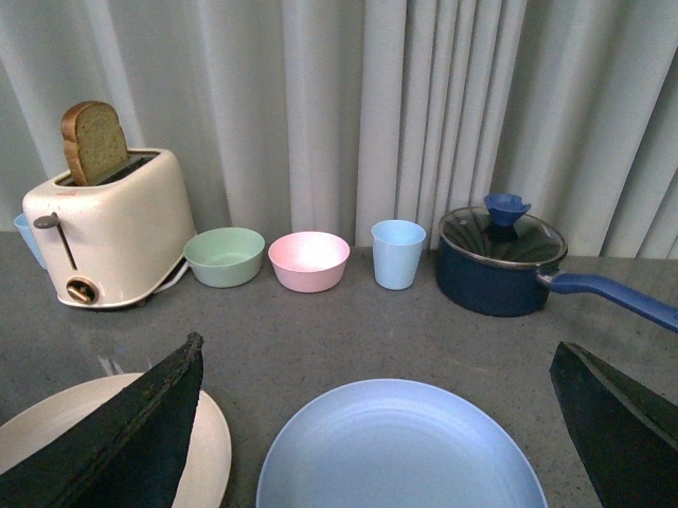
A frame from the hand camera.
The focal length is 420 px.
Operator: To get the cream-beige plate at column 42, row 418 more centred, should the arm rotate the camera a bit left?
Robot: yes
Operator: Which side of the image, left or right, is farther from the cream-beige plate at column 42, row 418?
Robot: right
